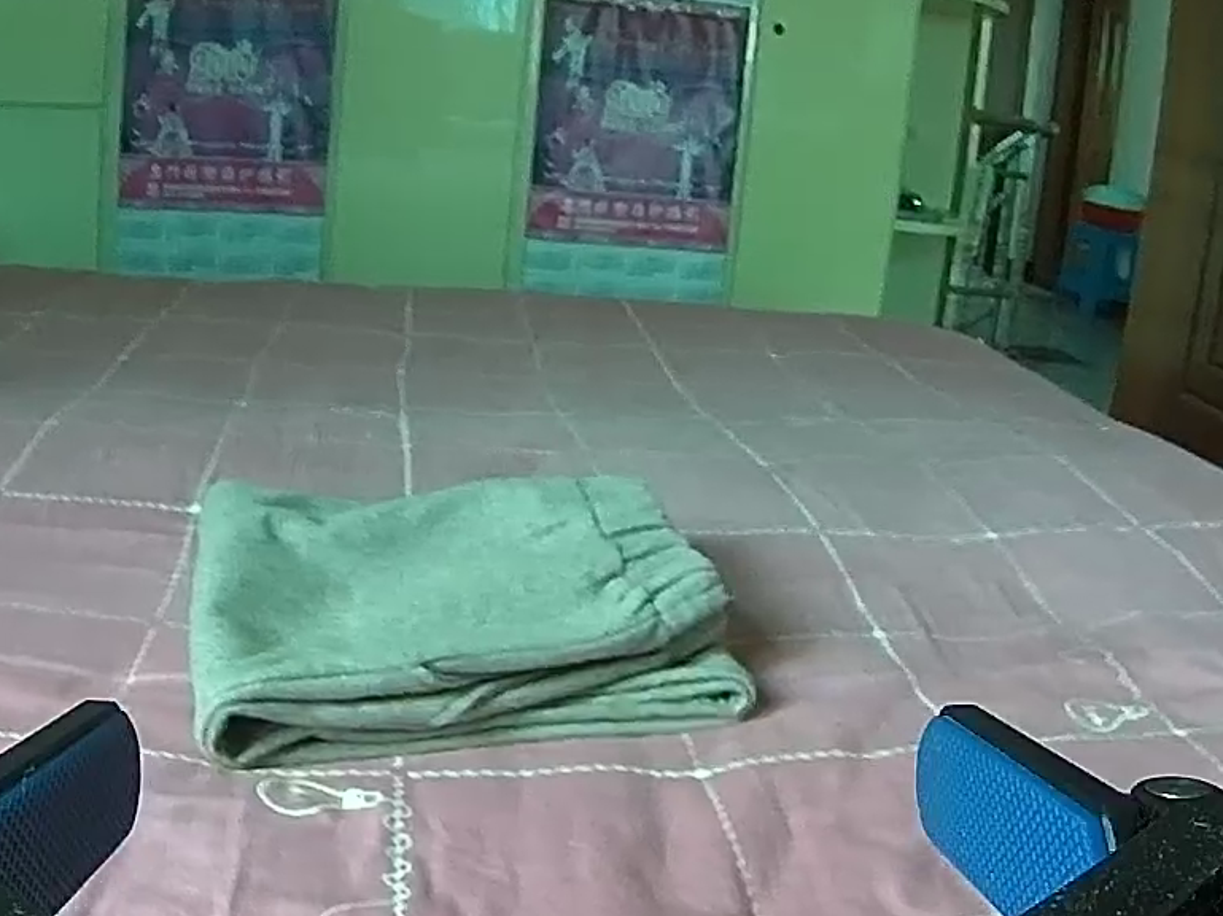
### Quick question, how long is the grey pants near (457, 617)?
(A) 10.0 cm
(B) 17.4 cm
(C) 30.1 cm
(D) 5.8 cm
C

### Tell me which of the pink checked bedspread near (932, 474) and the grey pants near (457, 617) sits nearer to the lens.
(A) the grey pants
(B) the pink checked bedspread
A

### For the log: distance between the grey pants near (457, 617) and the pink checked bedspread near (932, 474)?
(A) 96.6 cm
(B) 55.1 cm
B

